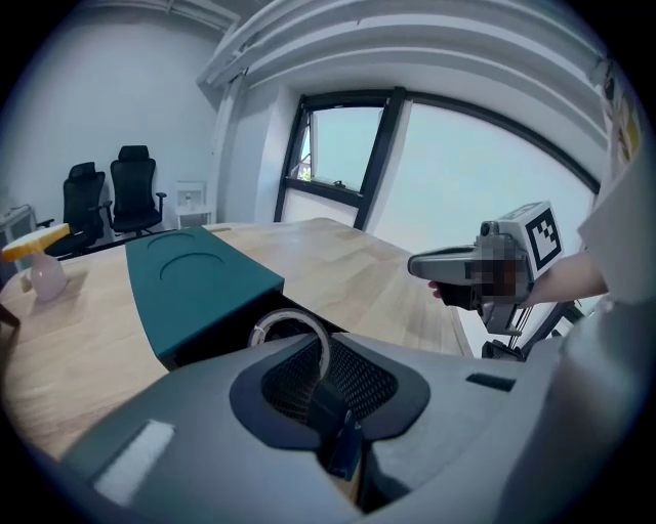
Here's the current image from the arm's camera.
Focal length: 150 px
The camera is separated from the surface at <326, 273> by 36.1 cm.
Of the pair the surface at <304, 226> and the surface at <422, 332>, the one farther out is the surface at <304, 226>.
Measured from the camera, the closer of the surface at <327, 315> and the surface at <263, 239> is the surface at <327, 315>.
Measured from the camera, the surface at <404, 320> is 27.0 cm away.
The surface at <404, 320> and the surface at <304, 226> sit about 54.5 cm from each other.
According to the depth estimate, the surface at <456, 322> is 29.3 cm from the camera.
